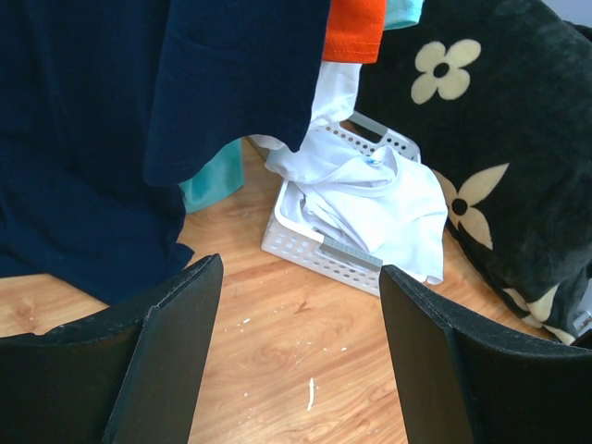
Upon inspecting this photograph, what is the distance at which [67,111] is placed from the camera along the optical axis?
0.311 metres

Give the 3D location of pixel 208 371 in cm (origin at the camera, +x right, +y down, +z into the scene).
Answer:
(-9.5, 14.9, 36.7)

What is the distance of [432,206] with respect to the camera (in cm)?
50.9

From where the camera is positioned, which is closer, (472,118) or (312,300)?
(312,300)

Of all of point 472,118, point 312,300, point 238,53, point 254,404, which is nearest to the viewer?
point 238,53

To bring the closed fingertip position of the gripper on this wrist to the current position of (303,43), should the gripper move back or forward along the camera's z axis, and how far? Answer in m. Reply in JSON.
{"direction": "forward", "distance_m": 0.067}

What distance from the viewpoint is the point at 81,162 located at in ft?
1.157

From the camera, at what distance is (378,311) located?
0.497 meters

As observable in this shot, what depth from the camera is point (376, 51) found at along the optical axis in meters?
0.241

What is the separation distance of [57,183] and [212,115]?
0.229 metres

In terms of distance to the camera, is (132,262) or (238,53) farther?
(132,262)

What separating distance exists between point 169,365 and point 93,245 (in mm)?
328

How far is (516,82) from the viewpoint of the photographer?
1.682 ft

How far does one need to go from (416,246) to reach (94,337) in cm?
45.5

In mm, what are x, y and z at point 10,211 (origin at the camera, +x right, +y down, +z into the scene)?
(-286, -14, 350)

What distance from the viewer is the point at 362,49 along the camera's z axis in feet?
0.781

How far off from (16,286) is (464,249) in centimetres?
63.5

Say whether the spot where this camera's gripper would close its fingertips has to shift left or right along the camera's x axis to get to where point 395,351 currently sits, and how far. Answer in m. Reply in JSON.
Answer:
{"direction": "right", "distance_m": 0.033}

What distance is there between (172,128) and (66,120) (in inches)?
6.10

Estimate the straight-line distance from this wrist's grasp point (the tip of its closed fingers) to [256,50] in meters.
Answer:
0.140

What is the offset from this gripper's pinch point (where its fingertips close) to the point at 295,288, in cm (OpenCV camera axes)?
(-0.7, 6.2, 31.5)

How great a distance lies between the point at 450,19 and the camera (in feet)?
1.874

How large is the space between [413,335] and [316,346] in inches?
13.58

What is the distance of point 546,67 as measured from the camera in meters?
0.503

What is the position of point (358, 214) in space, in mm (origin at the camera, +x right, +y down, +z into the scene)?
(71, -14, 456)

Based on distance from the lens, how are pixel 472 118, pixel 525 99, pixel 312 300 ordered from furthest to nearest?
pixel 472 118 → pixel 525 99 → pixel 312 300

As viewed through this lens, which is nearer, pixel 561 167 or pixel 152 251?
pixel 152 251
